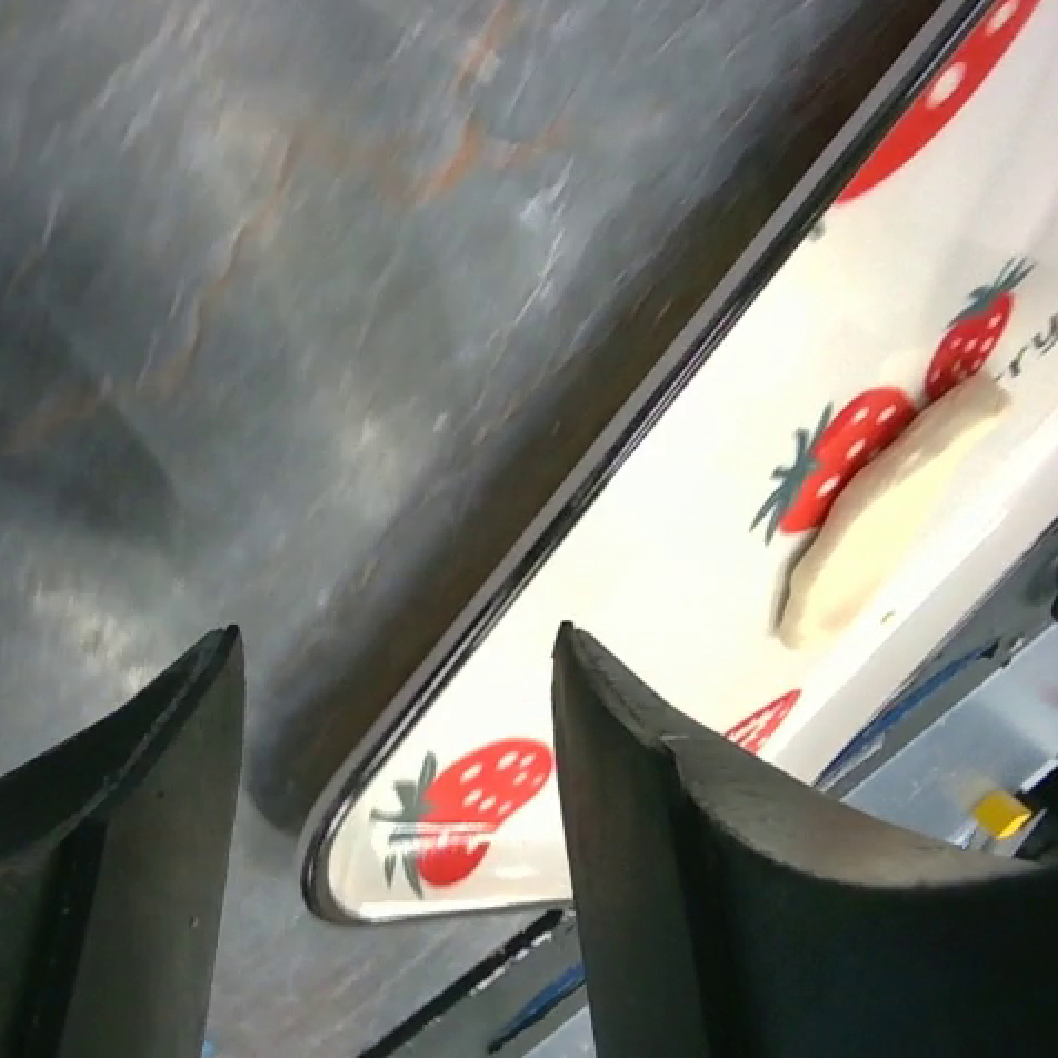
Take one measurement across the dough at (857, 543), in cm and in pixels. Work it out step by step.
Actual span ≈ 9.4 cm
Edge pixels: (781, 637), (991, 381)
Apparent span = √((991 - 781)² + (637 - 381)²) = 331 px
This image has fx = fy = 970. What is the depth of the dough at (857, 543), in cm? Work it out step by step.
Depth = focal length × actual span / apparent span = 970 × 9.4 / 331 = 27.5 cm
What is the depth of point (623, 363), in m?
0.186
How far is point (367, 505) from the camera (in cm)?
17.1
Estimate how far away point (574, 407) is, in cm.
18.6
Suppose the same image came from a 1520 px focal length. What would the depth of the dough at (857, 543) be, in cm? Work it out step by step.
Depth = focal length × actual span / apparent span = 1520 × 9.4 / 331 = 43.2 cm
